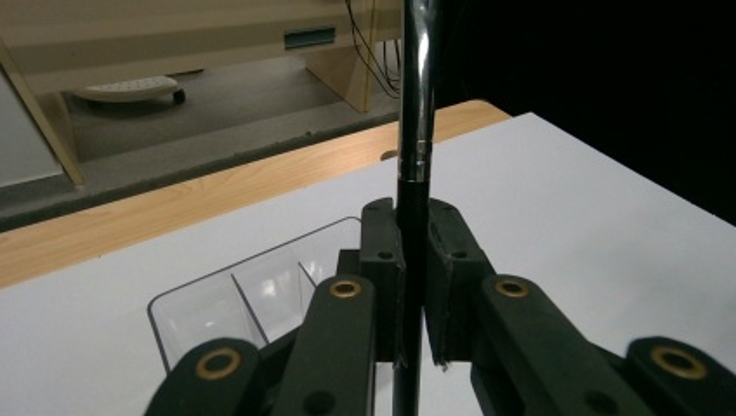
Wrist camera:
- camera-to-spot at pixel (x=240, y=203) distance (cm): 42
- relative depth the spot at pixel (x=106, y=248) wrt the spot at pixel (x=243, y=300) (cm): 15
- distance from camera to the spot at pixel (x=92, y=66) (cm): 111
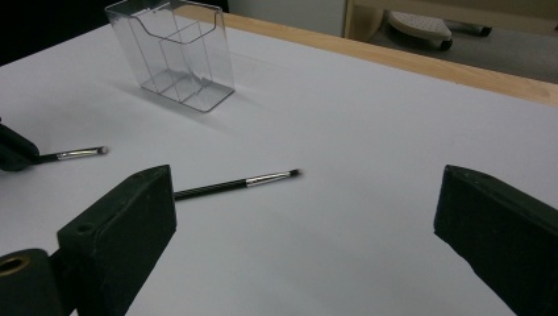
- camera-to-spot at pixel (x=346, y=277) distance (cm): 20
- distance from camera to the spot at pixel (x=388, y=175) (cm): 26
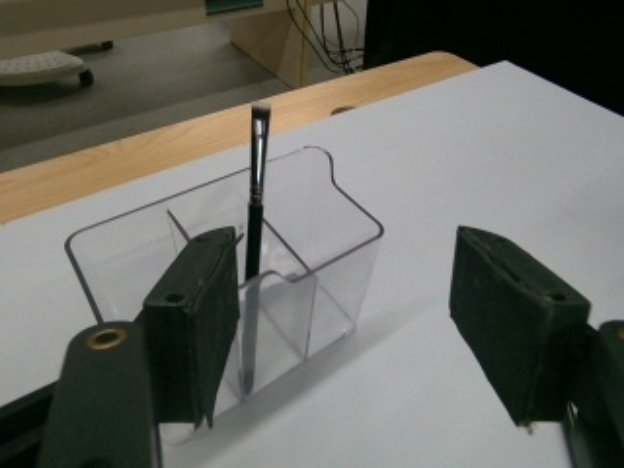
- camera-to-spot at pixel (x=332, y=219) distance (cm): 23
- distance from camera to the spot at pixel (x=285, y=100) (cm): 50
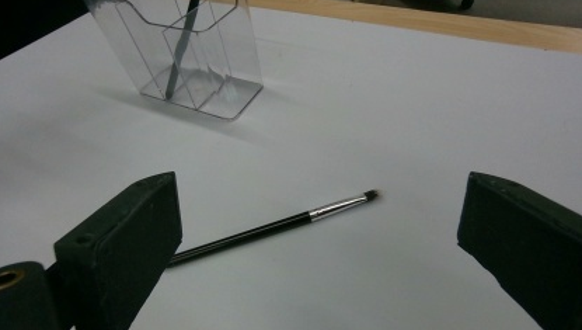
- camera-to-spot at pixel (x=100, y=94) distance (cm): 33
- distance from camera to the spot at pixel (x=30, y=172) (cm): 26
